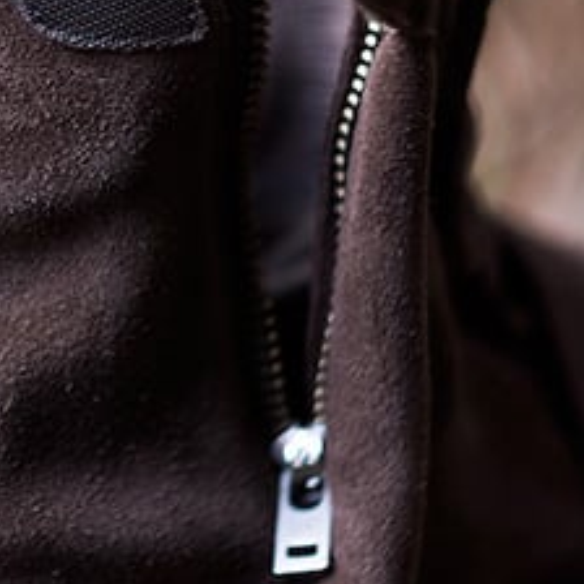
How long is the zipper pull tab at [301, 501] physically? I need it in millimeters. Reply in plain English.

Probably 27 millimetres.

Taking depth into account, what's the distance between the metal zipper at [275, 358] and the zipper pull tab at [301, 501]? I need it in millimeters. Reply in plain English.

They're about 26 millimetres apart.

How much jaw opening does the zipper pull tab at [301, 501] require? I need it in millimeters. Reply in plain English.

Around 9 millimetres across.

